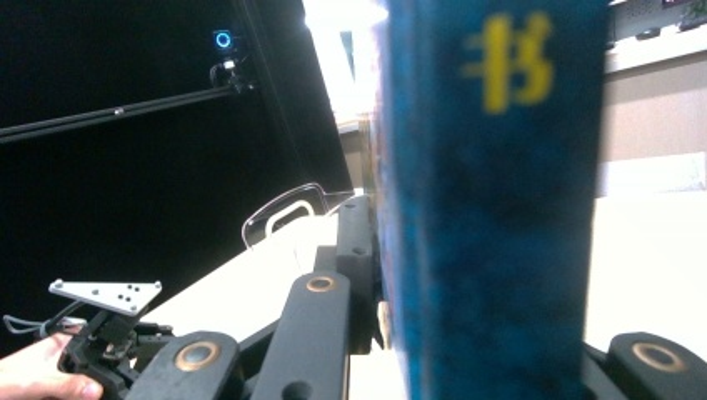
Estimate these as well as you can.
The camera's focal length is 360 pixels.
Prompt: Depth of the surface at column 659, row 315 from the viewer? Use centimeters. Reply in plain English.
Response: That's 30.1 centimetres.

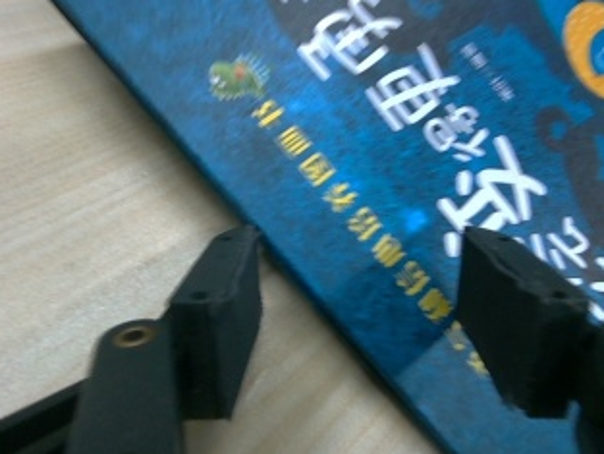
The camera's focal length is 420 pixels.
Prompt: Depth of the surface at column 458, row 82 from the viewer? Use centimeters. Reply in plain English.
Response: That's 12.8 centimetres.

